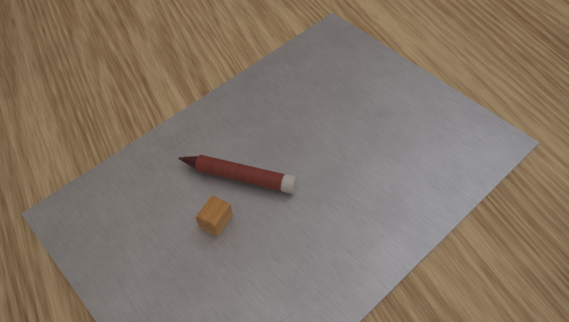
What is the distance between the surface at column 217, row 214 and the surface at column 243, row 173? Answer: roughly 5 cm
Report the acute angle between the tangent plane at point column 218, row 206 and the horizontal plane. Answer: roughly 0°
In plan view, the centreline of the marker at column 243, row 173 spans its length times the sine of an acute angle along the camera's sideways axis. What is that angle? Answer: roughly 70°
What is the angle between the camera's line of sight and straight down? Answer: roughly 36°
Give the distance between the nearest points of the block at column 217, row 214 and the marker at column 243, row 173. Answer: roughly 3 cm
